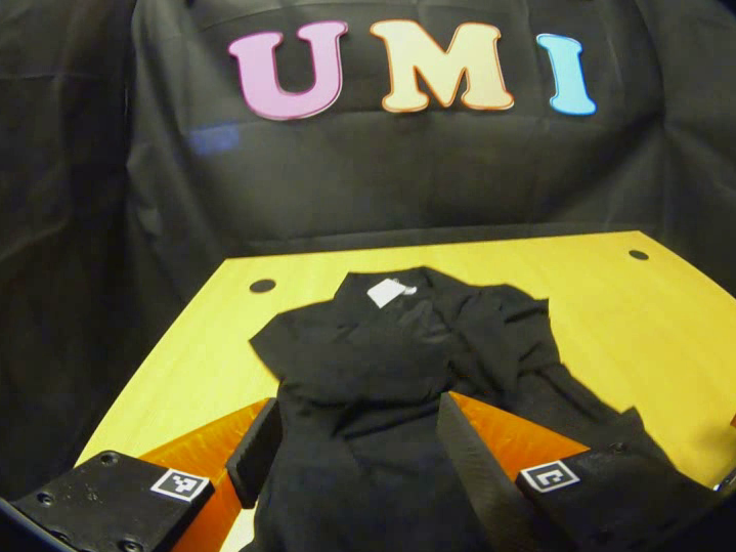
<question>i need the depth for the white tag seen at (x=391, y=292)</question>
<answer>Approximately 528 millimeters.</answer>
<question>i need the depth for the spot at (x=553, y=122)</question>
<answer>Approximately 680 millimeters.</answer>
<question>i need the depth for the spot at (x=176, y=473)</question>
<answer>Approximately 65 millimeters.</answer>
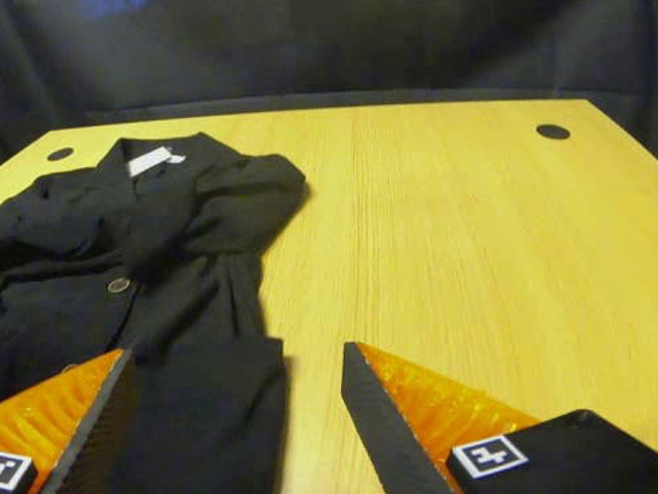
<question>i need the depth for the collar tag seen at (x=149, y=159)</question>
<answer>Approximately 595 millimeters.</answer>
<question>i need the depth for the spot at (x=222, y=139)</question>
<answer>Approximately 652 millimeters.</answer>
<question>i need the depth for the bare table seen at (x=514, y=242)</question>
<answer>Approximately 399 millimeters.</answer>
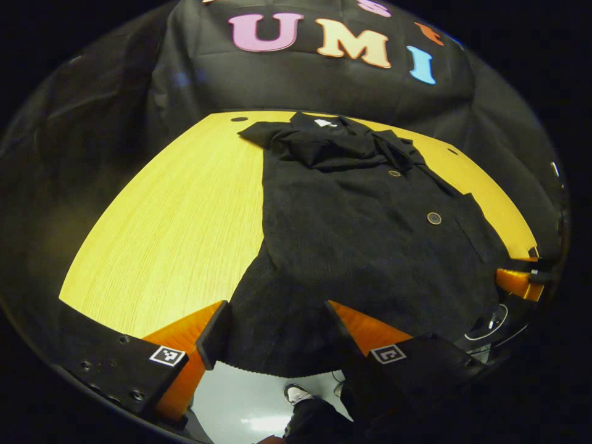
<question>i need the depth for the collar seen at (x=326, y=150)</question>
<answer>Approximately 272 millimeters.</answer>
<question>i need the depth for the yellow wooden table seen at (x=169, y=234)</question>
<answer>Approximately 174 millimeters.</answer>
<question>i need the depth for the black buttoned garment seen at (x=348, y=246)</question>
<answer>Approximately 177 millimeters.</answer>
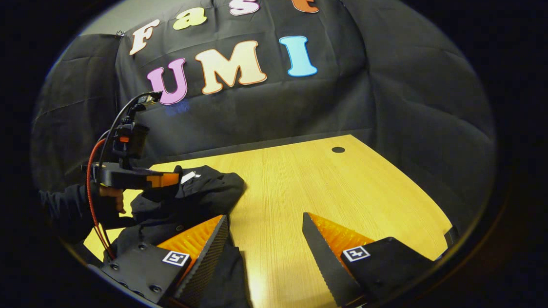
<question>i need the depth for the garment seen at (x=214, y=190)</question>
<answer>Approximately 419 millimeters.</answer>
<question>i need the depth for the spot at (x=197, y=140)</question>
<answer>Approximately 865 millimeters.</answer>
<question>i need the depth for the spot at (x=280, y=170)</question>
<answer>Approximately 518 millimeters.</answer>
